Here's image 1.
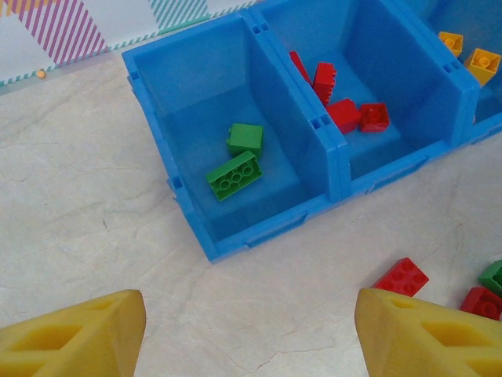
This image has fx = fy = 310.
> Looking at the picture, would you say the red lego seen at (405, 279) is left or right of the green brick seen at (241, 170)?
right
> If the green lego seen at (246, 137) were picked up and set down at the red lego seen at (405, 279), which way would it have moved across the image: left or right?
right
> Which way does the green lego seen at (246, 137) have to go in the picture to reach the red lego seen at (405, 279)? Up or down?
down
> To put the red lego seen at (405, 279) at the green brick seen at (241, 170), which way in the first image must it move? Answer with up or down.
up
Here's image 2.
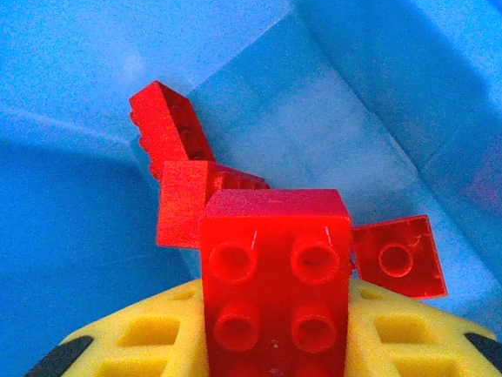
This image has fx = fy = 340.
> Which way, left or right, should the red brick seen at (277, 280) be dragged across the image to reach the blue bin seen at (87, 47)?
left
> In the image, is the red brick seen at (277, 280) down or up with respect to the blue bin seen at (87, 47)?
down
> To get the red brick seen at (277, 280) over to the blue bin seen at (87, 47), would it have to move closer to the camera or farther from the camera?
farther
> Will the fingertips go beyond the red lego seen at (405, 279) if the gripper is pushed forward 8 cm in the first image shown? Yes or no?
No
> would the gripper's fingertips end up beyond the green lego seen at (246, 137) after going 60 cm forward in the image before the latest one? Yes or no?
Yes
